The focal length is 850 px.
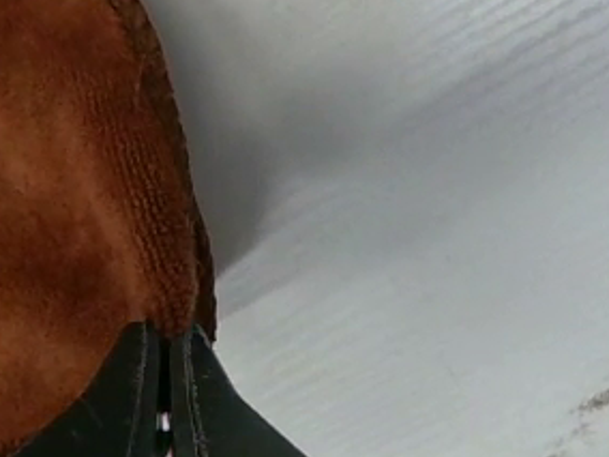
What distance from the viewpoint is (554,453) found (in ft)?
0.677

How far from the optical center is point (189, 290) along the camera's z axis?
0.164 meters

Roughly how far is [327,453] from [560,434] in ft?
0.178

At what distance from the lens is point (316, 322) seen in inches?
7.67

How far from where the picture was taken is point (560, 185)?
17.6 cm

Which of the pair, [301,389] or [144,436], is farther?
[301,389]

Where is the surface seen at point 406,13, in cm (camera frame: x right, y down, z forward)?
(1.8, -4.0, 16.3)

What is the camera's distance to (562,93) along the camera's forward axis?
16.8 cm

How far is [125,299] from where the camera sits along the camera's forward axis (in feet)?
0.575

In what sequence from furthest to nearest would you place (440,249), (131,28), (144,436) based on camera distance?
1. (440,249)
2. (131,28)
3. (144,436)

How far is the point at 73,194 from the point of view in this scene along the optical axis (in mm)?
174

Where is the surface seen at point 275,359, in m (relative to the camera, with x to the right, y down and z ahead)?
(-0.007, 0.031, 0.200)

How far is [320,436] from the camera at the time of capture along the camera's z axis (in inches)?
8.25

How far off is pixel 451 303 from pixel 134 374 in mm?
94

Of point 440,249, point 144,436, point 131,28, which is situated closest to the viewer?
point 144,436

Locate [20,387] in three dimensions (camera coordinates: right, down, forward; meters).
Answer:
(-0.069, 0.039, 0.196)

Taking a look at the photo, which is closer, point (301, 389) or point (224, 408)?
point (224, 408)

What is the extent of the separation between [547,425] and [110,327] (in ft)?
0.337

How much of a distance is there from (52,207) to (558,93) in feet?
0.343

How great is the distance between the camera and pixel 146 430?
3.77 inches

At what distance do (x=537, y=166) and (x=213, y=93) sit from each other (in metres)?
0.066

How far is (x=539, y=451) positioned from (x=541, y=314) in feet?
0.124
